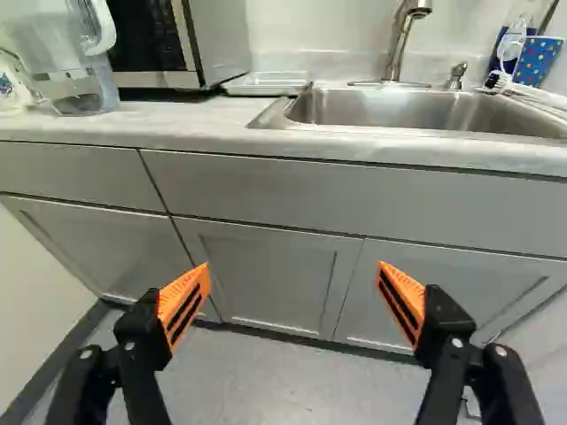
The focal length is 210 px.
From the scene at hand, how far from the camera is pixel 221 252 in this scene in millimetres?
549

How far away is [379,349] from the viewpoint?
0.772 metres

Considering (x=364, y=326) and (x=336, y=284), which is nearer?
(x=336, y=284)

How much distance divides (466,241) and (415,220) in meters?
0.107

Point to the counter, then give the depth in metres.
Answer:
(186, 125), 0.390 metres

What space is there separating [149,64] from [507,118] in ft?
2.867

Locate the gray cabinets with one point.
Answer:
(267, 280)

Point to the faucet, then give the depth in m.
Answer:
(401, 41), 0.591 m

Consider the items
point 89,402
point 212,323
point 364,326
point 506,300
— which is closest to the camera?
point 89,402

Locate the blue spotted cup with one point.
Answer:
(539, 61)

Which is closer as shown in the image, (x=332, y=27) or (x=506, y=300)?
(x=506, y=300)

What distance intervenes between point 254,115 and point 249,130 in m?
0.087

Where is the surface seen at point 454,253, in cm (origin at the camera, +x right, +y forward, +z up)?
(31.1, 40.2, -6.4)

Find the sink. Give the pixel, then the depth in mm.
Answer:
(416,110), 670 mm

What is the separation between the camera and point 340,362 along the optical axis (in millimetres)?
808

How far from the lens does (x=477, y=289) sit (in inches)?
17.73

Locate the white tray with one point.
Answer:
(267, 82)

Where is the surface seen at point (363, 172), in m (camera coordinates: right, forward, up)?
(0.117, 0.345, 0.079)

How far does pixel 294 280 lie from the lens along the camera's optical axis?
22.49 inches

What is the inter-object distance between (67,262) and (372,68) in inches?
50.62

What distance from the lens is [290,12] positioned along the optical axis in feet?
2.285

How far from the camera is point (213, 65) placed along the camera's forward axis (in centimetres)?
53.7

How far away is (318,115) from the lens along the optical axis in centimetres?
72.5
